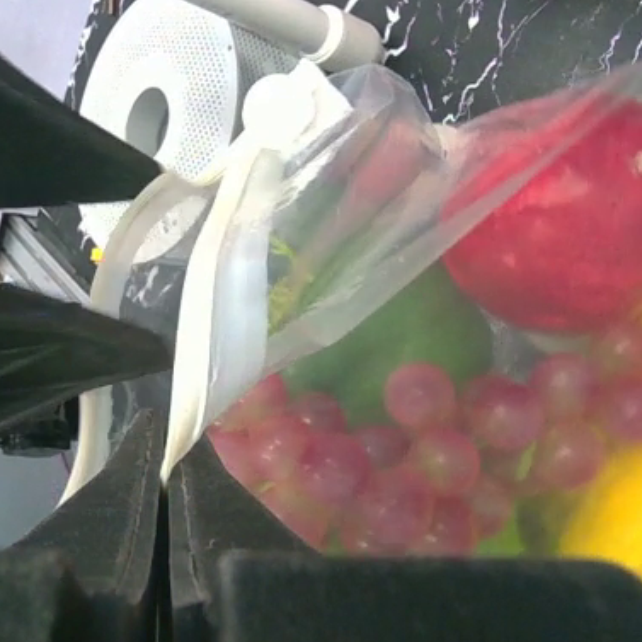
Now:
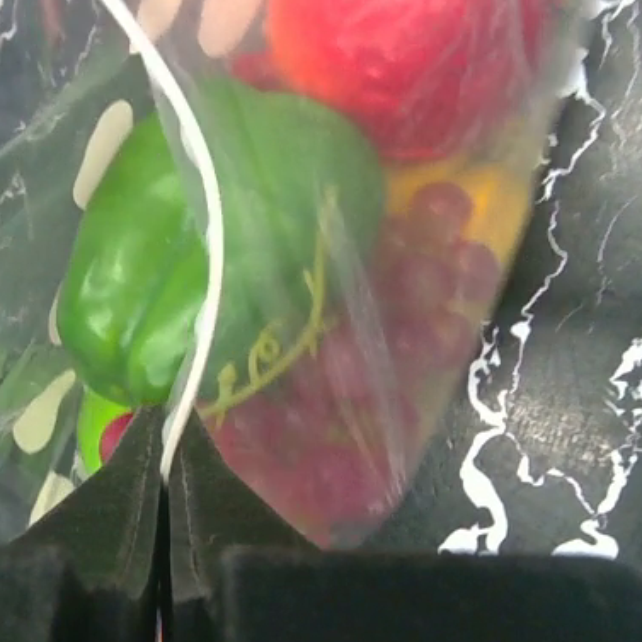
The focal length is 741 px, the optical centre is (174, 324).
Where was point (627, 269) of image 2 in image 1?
out of view
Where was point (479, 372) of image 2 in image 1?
out of view
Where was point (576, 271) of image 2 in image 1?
out of view
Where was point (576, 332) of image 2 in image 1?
out of view
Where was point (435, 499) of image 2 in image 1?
out of view
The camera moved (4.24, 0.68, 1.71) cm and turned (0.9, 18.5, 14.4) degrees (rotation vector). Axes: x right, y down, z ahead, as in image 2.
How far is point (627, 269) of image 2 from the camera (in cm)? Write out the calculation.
Same point in image 1: out of view, so can't triangulate
Estimated depth ~ 27.5 cm
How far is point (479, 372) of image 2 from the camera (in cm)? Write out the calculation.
Same point in image 1: out of view, so can't triangulate
Estimated depth ~ 30.8 cm
